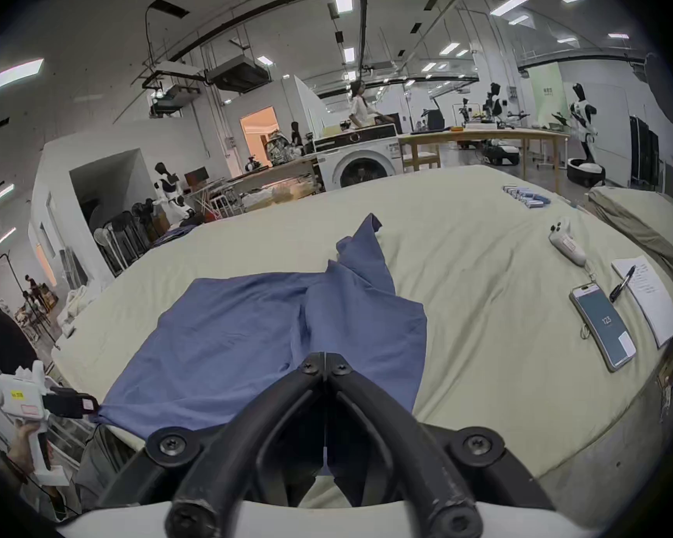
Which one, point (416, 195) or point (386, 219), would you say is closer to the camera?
point (386, 219)

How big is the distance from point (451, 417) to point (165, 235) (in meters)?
1.542

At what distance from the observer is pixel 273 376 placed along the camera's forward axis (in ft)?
0.866

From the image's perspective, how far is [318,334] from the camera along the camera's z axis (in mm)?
277

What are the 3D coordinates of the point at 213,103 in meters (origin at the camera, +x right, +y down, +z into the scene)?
(-3.441, -4.677, 4.375)

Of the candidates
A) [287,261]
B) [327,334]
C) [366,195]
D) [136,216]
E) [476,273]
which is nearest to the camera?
[327,334]

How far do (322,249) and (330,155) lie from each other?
1142 millimetres

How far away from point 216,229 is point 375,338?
3.408 feet

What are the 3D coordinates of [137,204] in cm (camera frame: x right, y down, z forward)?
(-431.7, -136.2, 334.6)

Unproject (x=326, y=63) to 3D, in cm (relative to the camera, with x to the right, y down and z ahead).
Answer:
(-25.5, -743.6, 567.0)

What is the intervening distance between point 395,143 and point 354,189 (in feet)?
2.282

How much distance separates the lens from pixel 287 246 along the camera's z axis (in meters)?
0.602

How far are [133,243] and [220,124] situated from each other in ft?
13.352

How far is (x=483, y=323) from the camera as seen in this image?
252mm

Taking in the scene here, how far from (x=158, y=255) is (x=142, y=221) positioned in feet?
13.923

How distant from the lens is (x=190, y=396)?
244 millimetres

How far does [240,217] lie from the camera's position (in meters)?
1.080

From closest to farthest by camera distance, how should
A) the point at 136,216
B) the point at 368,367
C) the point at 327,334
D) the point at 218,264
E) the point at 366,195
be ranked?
the point at 368,367 < the point at 327,334 < the point at 218,264 < the point at 366,195 < the point at 136,216

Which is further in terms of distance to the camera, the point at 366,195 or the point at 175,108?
the point at 175,108

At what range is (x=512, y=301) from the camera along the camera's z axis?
0.260 meters

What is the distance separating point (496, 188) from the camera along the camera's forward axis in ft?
2.054

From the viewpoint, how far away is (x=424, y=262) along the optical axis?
1.299 ft
